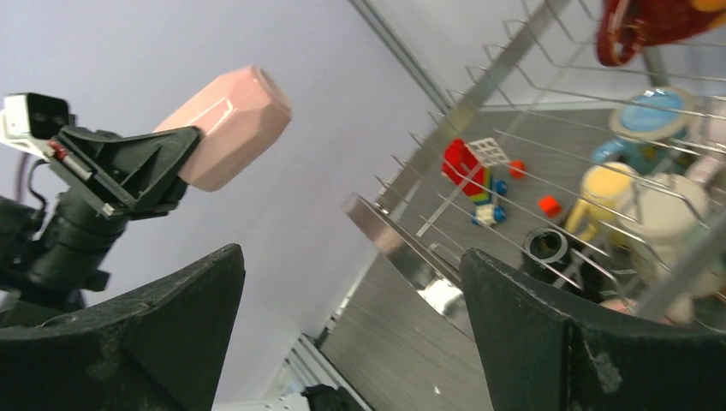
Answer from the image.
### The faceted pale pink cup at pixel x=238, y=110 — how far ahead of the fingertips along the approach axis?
7.5 inches

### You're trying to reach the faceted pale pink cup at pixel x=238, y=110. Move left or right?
Left

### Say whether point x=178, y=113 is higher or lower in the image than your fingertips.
Higher

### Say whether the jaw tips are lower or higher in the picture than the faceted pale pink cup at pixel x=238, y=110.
Lower

